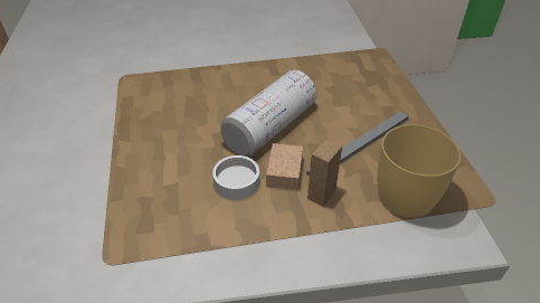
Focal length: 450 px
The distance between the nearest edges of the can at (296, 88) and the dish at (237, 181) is 0.8 centimetres.
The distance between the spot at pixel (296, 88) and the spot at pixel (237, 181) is 14.2 centimetres.
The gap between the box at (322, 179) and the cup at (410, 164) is 3.8 centimetres.
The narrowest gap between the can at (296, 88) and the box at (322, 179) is 7.8 centimetres.
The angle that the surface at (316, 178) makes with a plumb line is 0°.
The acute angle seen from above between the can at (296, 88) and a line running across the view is 52°.
